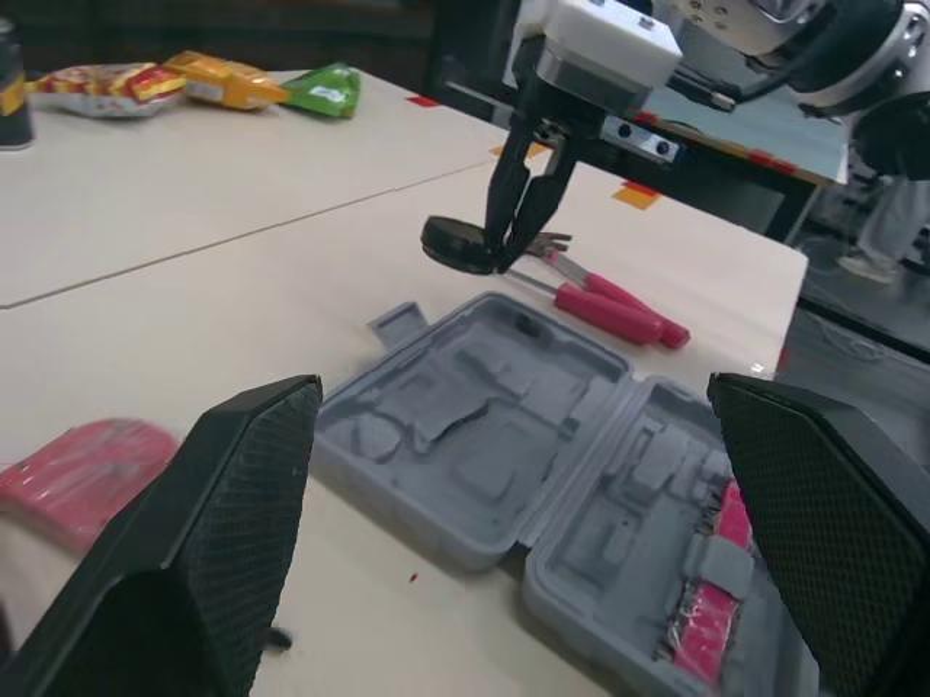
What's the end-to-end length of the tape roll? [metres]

0.042 metres.

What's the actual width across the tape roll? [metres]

0.029 metres.

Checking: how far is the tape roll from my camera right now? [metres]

0.311 metres.

